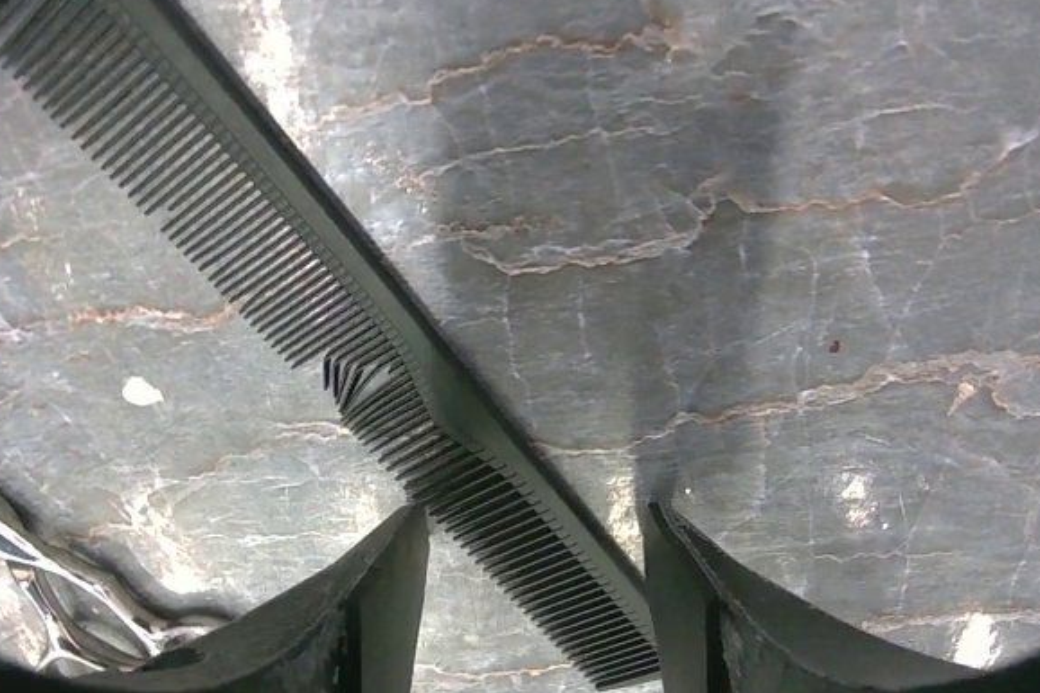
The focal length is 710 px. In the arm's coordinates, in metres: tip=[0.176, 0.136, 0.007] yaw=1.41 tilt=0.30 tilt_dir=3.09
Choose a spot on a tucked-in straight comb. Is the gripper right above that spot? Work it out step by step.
Tucked-in straight comb: at (114, 60)
Where the gripper would land: (536, 518)
Offset right in the picture ~ -0.060 m
Offset up in the picture ~ 0.089 m
Picture right, in the arm's axes = (cos(yaw), sin(yaw)) = (cos(1.41), sin(1.41)) = (0.160, 0.987)
Picture up, in the arm's axes = (-sin(yaw), cos(yaw)) = (-0.987, 0.160)
Move = offset right * picture right + offset up * picture up = -0.060 * (0.160, 0.987) + 0.089 * (-0.987, 0.160) = (-0.097, -0.045) m
Goal = tip + move = (0.176, 0.136) + (-0.097, -0.045) = (0.079, 0.091) m
Distance to move = sqrt((-0.097)**2 + (-0.045)**2) = 0.107 m
Lined up (within 0.02 m)? 0.107 >= 0.02, so no
